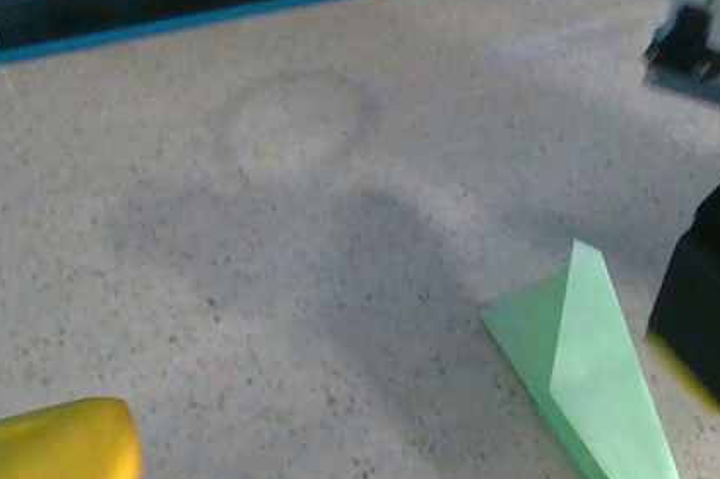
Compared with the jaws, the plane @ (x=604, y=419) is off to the right.
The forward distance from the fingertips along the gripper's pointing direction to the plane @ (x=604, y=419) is 15.5 cm.
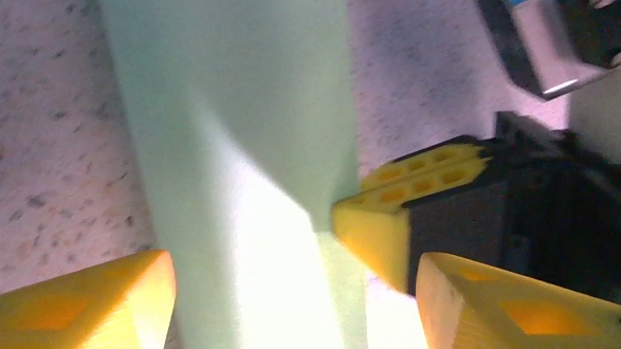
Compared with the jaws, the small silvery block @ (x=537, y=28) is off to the right.
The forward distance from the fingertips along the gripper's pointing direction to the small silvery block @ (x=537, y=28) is 6.7 cm.
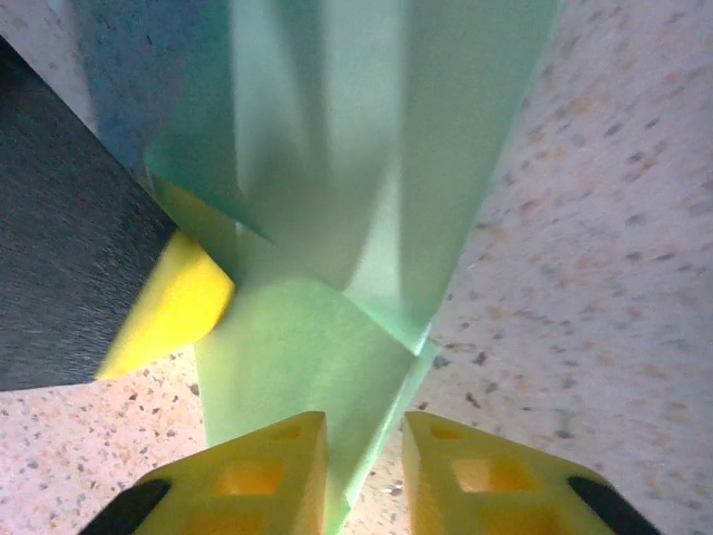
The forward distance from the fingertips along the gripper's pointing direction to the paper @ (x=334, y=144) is 5.0 cm.
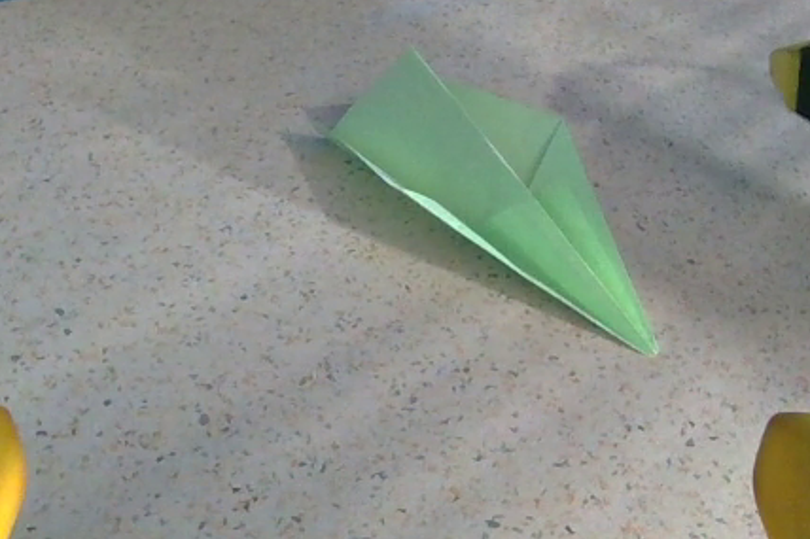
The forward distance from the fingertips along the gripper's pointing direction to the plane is 26.5 cm.
